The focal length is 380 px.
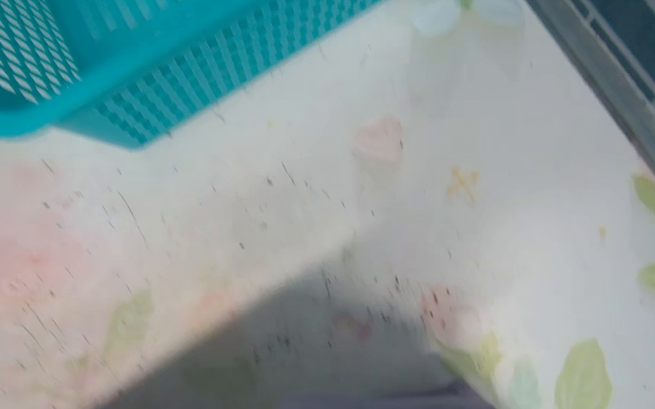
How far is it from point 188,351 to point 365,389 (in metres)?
0.122

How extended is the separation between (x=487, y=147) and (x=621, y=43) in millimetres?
174

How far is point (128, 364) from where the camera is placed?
9.70 inches

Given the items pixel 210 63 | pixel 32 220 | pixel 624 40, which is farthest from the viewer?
pixel 624 40

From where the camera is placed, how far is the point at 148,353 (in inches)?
9.78

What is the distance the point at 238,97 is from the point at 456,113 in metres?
0.170

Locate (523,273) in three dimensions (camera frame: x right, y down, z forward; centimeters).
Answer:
(13.1, 4.4, 26.1)

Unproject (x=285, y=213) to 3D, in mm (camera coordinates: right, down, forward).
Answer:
(-31, 7, 275)

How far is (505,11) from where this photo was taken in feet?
1.051

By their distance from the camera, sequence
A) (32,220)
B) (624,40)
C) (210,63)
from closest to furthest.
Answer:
(210,63), (32,220), (624,40)

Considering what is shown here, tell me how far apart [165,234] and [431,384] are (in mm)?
209

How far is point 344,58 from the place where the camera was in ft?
1.019

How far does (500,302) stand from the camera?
256mm

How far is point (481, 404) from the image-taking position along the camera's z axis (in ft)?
0.775

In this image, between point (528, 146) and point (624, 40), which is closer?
point (528, 146)

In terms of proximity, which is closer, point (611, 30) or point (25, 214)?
point (25, 214)

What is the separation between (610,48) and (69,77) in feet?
1.479

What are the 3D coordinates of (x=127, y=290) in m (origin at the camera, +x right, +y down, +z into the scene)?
(-0.145, 0.059, 0.261)

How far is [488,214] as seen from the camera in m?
0.273

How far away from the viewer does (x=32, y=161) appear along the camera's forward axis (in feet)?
0.956

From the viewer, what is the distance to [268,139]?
292mm

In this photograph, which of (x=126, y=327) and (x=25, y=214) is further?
(x=25, y=214)

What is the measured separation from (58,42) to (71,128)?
11.4cm
